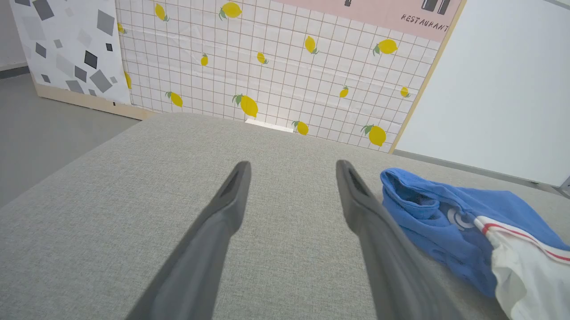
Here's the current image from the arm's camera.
direct distance point [329, 275]–the garment located at [445, 226] (centimeters) ... 13.4
depth at the garment located at [445, 226] (centimeters) ... 22.7
point [253, 91] distance from point [526, 102] (centimeters) ... 121.0
depth of point [445, 80] (centimeters) ... 91.8
range to point [329, 275] (centimeters) ... 21.0
point [417, 110] distance from viewpoint (centimeters) ... 100.0
